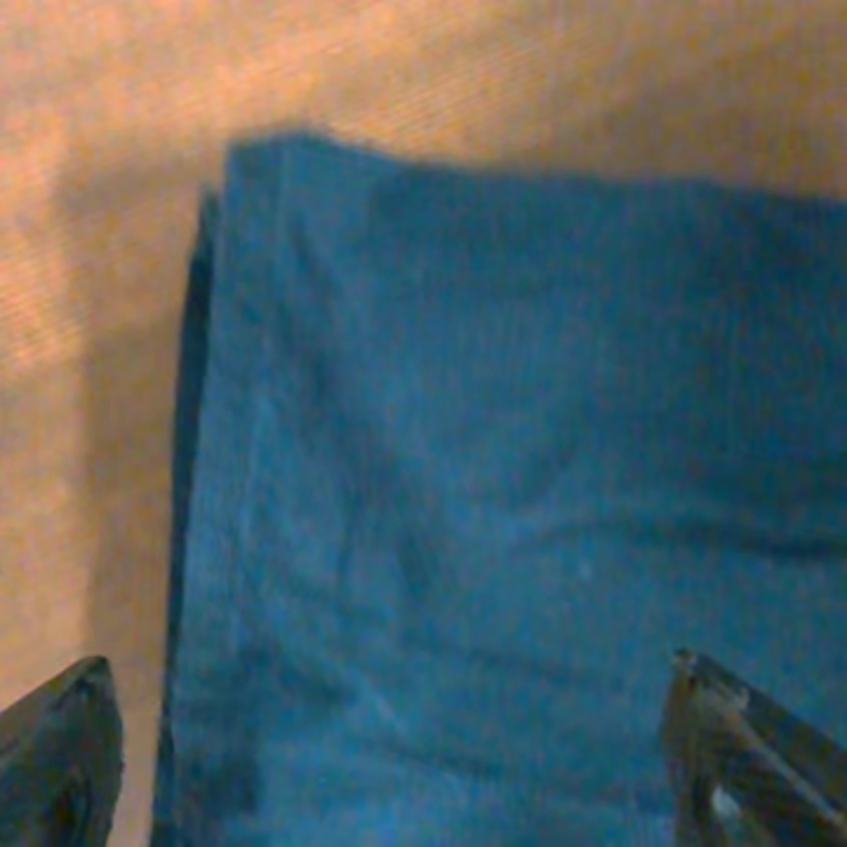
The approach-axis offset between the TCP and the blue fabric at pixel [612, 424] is 131 mm.
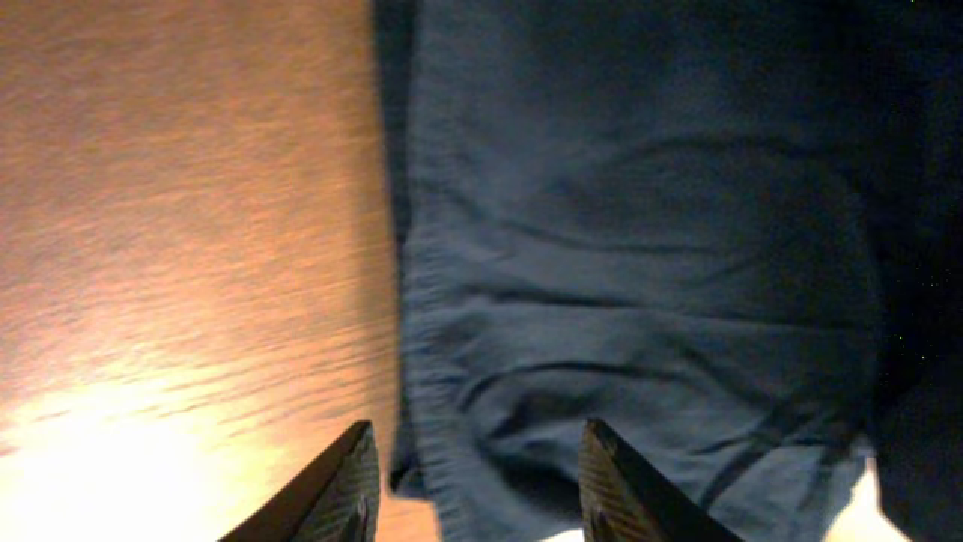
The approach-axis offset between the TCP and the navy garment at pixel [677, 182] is 116 mm.
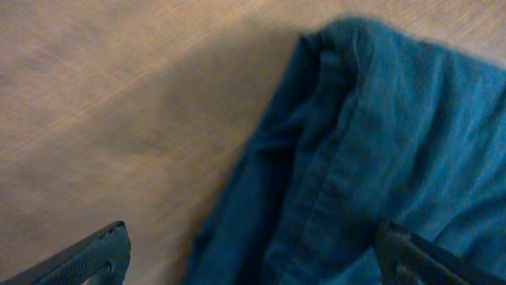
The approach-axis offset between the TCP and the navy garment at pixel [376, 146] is 21 mm.
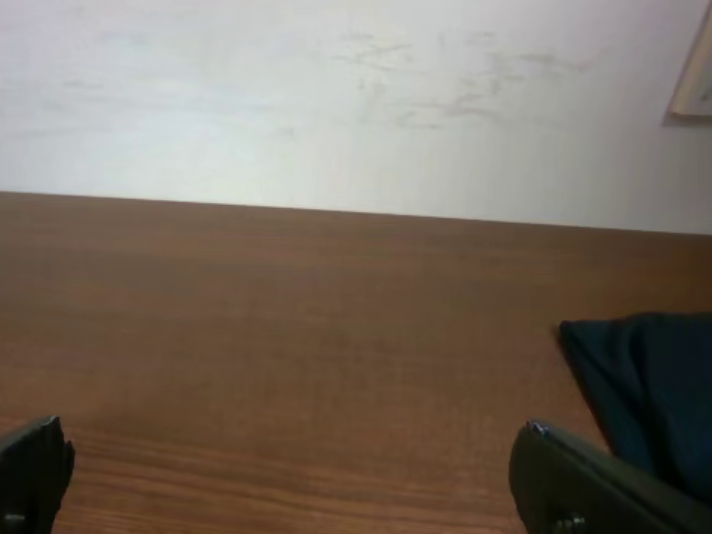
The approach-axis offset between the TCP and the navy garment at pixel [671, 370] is 214 mm.
